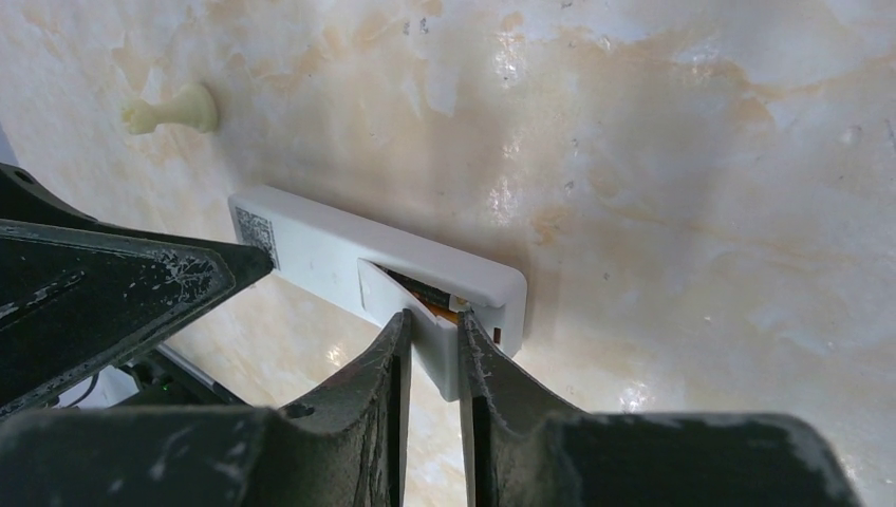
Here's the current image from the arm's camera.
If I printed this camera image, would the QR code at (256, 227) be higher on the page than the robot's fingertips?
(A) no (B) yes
(B) yes
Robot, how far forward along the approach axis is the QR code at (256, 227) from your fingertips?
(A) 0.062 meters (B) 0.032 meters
(A) 0.062 meters
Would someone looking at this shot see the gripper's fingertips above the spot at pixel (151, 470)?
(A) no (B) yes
(B) yes
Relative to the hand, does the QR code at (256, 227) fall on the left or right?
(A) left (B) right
(A) left
